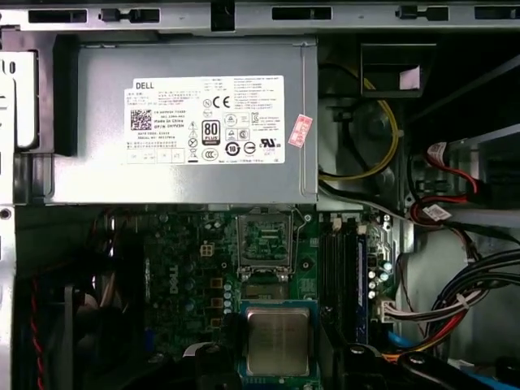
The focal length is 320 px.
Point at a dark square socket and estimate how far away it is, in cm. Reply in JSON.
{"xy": [265, 240], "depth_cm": 29.6}
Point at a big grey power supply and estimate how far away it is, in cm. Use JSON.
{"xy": [187, 121], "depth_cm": 15.6}
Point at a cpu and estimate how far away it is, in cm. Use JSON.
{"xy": [278, 341], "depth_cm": 15.0}
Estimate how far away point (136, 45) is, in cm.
15.5
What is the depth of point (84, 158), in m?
0.156
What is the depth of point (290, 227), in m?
0.295
